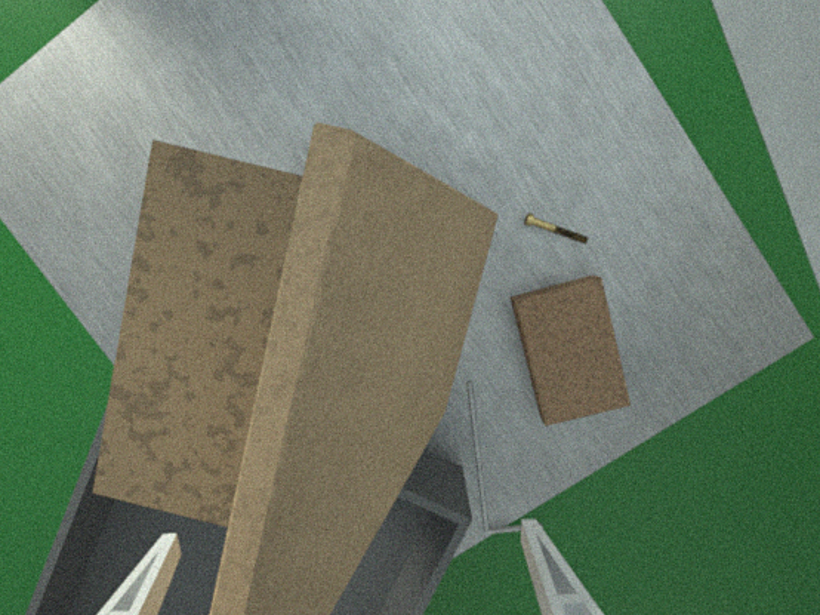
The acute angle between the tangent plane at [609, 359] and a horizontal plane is 0 deg.
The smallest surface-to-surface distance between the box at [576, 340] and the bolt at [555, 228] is 1.6 centimeters.
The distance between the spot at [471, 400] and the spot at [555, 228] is 9.4 centimeters.
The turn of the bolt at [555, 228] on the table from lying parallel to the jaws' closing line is 23 deg.
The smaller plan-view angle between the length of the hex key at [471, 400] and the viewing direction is 9 deg.
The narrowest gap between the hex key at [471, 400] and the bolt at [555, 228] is 8.1 centimeters.
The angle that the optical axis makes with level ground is 81 deg.
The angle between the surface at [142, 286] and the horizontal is 0 deg.
